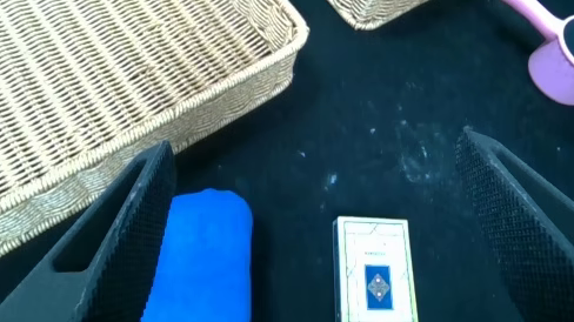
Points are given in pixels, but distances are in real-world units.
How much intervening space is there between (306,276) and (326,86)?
0.18m

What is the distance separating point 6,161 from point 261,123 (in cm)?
20.9

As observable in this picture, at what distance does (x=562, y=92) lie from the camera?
409mm

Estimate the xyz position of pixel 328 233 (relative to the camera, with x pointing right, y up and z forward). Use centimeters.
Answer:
(3.5, -6.1, 32.1)

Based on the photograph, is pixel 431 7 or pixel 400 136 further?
pixel 431 7

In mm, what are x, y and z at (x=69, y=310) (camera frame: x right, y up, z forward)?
(-38, -27, 67)

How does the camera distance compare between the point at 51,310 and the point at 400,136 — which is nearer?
the point at 51,310

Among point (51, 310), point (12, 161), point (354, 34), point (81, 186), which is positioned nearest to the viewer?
point (51, 310)

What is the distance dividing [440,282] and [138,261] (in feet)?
0.95

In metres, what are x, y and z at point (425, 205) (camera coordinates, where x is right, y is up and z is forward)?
(0.126, -0.040, 0.346)

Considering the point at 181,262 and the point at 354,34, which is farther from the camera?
the point at 354,34

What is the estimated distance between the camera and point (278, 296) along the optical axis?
0.964 ft

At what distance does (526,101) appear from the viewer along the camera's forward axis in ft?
1.37

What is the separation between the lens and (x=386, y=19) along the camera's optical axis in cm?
42.4

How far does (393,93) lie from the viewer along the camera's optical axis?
0.39m

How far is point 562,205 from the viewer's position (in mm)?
87

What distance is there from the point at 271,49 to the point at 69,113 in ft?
0.62

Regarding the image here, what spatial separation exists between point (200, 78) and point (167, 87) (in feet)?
0.10

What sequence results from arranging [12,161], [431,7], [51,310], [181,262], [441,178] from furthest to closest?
[431,7], [441,178], [12,161], [181,262], [51,310]

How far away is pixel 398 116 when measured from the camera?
0.38 meters

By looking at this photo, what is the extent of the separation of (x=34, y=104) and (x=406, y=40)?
37.1cm

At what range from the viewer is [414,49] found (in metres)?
0.42

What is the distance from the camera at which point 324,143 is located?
353 mm
